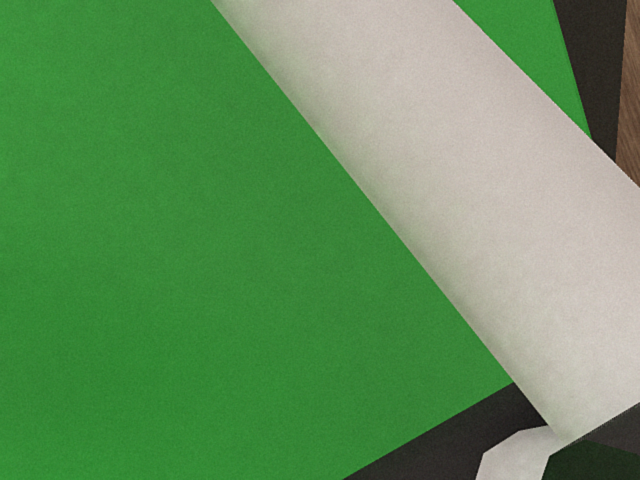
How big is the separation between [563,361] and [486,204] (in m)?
0.059

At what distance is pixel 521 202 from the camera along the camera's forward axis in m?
0.567

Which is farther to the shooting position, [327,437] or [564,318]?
[327,437]

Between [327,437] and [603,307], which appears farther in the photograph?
[327,437]

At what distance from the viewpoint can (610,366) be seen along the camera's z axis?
0.519 metres

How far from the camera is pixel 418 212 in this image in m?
0.599

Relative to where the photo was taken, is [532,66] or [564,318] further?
[532,66]

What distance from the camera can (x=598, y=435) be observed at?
47.9cm

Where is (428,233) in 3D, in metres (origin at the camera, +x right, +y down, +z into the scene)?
(0.030, -0.002, 0.595)

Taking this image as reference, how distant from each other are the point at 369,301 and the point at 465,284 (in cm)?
34.8

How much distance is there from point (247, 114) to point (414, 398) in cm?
21.3

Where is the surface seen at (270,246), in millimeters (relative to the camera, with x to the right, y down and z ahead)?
(-22, 3, 955)

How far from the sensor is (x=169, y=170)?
100.1 cm

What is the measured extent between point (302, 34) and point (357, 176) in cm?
5.3

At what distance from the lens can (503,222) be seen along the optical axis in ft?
1.857

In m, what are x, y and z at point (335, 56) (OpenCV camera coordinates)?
(0.005, -0.055, 0.650)

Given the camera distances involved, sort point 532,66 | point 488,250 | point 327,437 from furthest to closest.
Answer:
point 532,66 > point 327,437 > point 488,250

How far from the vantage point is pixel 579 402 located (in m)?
0.527

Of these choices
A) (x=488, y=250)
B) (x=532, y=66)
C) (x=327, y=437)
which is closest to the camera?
(x=488, y=250)

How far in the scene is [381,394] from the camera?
0.878 metres

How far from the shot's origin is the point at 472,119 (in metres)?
0.597

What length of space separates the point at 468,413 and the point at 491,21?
1.664 feet

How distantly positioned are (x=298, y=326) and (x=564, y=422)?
0.384m
